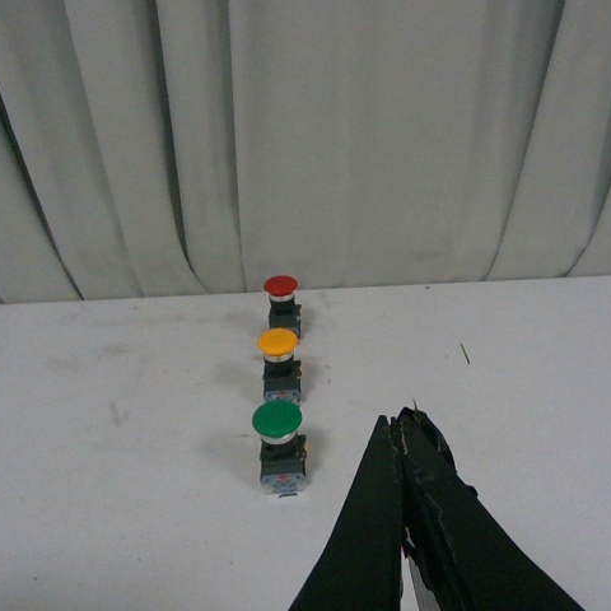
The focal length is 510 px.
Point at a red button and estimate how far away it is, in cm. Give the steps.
Location: (279, 285)
Opposite edges: (264, 285), (297, 285)
Size in pixels = 297 - 264 = 33 px
Physical size ≈ 3.8 cm
Distance from the camera = focal length × physical size / size in pixels = 510 × 3.8 / 33 = 58.7 cm
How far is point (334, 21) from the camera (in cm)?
50.3
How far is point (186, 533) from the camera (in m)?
0.393
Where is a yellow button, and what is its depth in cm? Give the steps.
Location: (276, 343)
Opposite edges: (259, 343), (297, 343)
Size in pixels = 297 - 259 = 38 px
Physical size ≈ 3.6 cm
Distance from the camera = focal length × physical size / size in pixels = 510 × 3.6 / 38 = 48.3 cm
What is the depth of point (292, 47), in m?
0.514
